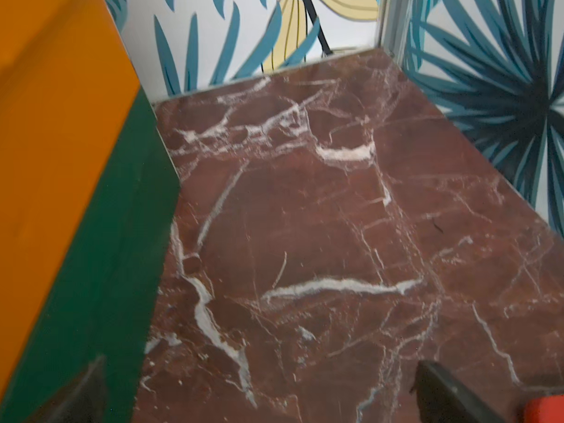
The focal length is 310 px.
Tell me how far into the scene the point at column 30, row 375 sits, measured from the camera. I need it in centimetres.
It's about 13.9 centimetres away.
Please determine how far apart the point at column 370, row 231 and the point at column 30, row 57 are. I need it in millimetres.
Just about 271 millimetres.
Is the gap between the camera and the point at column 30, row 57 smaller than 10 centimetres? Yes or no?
No.
